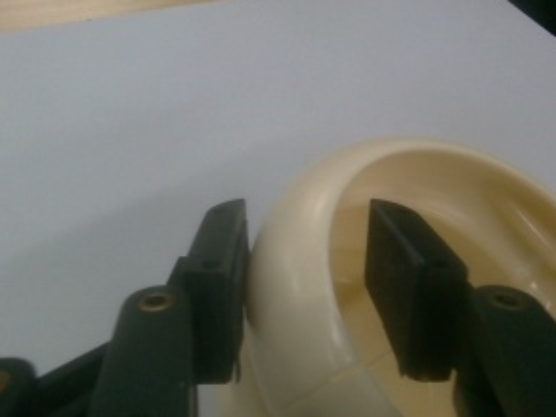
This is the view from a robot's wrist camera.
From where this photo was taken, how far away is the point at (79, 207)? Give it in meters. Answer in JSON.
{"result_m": 0.183}

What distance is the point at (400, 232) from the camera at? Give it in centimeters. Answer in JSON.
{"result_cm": 8.4}

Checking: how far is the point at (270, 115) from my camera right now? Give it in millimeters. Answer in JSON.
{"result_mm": 247}

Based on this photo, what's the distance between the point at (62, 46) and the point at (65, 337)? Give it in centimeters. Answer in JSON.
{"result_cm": 17.0}

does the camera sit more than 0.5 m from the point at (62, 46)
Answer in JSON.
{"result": false}

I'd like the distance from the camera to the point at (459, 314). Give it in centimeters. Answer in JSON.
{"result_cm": 7.2}

